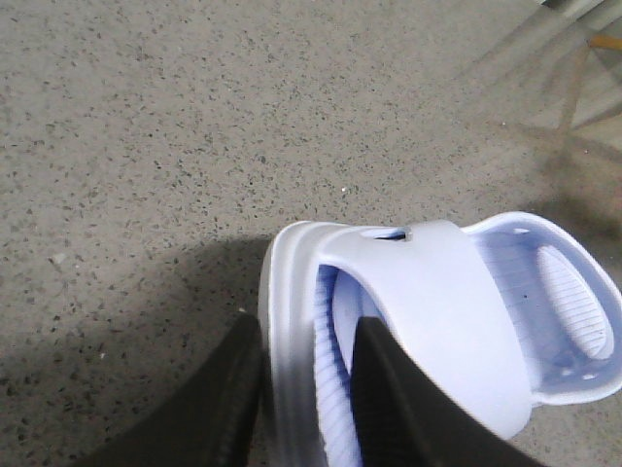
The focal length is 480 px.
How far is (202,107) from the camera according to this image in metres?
0.265

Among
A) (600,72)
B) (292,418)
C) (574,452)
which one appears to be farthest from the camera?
(600,72)

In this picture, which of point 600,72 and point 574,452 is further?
point 600,72

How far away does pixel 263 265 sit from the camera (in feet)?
0.413

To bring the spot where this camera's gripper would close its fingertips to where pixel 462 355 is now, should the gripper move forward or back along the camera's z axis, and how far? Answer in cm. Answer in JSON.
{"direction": "forward", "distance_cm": 3.9}

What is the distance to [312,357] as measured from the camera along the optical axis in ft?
0.361

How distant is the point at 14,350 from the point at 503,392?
0.167 metres

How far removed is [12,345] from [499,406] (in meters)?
0.167

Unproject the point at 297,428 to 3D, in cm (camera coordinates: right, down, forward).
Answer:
(-0.3, 4.6, 10.4)

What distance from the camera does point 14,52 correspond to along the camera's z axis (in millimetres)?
214

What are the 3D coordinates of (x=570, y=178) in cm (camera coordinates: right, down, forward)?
(28.9, -4.0, 53.8)

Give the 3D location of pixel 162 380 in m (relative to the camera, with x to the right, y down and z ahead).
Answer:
(-0.059, 0.066, 0.190)

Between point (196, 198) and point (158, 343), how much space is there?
0.240 ft

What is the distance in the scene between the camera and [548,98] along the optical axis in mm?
613

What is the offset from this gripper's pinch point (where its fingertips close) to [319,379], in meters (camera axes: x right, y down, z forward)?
(0.003, 0.016, 0.027)

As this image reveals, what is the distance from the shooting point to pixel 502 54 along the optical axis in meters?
0.584

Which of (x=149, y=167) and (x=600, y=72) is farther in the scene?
(x=600, y=72)

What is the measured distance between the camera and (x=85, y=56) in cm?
23.5

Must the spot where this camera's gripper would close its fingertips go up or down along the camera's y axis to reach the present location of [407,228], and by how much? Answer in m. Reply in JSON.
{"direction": "up", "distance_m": 0.028}

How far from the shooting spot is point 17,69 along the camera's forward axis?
21.1 centimetres

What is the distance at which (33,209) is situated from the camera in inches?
7.49

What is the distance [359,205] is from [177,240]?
0.417ft

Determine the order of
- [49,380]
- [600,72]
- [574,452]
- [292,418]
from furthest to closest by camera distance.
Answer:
1. [600,72]
2. [574,452]
3. [49,380]
4. [292,418]

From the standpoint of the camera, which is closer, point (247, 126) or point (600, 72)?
point (247, 126)

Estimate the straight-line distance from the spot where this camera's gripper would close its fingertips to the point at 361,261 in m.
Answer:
0.041

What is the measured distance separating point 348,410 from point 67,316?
110 mm

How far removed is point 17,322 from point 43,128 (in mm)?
84
